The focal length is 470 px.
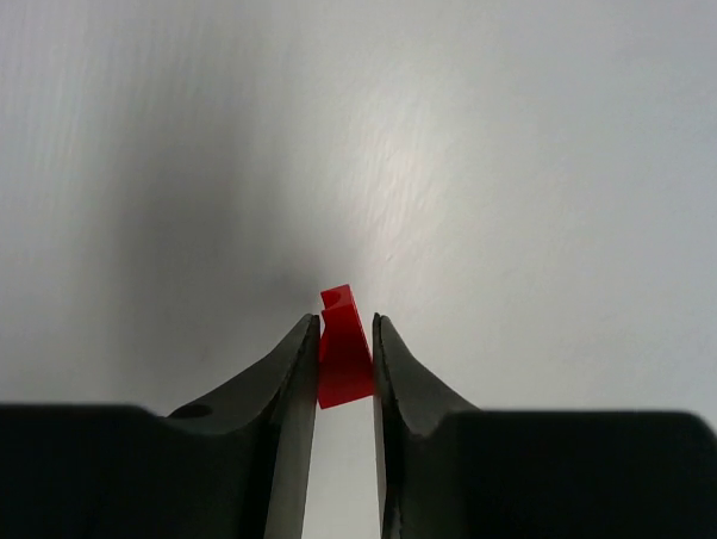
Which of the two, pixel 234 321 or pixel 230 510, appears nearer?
pixel 230 510

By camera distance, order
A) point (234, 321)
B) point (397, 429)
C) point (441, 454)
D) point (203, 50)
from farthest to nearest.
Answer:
point (234, 321) → point (203, 50) → point (397, 429) → point (441, 454)

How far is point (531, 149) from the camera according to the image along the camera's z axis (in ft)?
0.711

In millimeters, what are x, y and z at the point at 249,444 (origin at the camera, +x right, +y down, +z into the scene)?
(-16, 25, 67)

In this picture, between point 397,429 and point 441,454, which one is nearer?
point 441,454

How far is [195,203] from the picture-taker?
0.206m

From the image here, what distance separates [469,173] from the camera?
216 millimetres

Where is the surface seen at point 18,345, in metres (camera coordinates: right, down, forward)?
(-0.154, 0.034, 0.211)

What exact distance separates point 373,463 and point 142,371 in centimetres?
12.5

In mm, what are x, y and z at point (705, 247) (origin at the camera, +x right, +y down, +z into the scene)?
(182, -12, 238)

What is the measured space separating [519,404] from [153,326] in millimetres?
190

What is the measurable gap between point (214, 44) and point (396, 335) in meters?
0.146

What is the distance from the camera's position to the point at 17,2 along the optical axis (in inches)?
7.17

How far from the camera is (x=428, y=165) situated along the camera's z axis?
0.699 ft

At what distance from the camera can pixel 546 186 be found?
8.72 inches

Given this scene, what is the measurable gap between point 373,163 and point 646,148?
5.28 inches

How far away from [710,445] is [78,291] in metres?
0.231

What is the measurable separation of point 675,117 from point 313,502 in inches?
10.49

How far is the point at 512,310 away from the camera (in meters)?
0.234

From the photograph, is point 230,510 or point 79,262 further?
point 79,262

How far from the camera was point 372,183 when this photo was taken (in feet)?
0.695

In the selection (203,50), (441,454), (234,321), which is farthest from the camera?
(234,321)

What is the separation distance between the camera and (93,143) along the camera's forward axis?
196 mm
